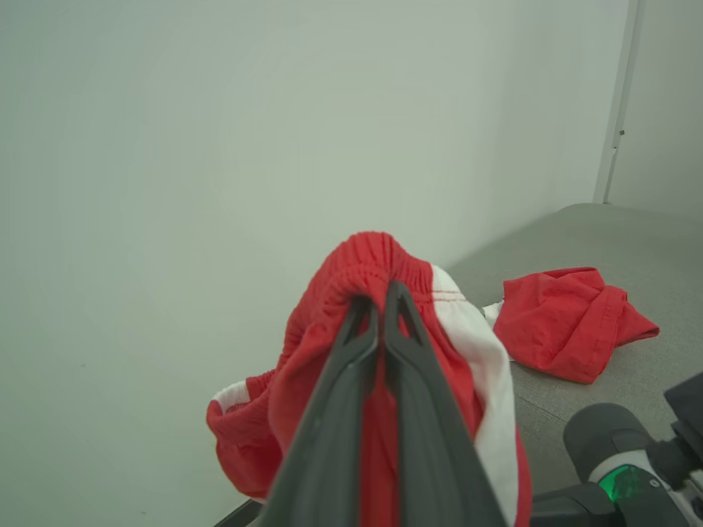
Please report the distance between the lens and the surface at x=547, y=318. 46.3 centimeters
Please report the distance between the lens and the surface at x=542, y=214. 122.8 centimeters
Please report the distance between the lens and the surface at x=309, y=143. 53.2 centimeters
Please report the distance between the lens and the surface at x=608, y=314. 42.8 centimeters
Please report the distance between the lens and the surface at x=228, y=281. 51.2 centimeters
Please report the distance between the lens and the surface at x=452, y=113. 72.2 centimeters
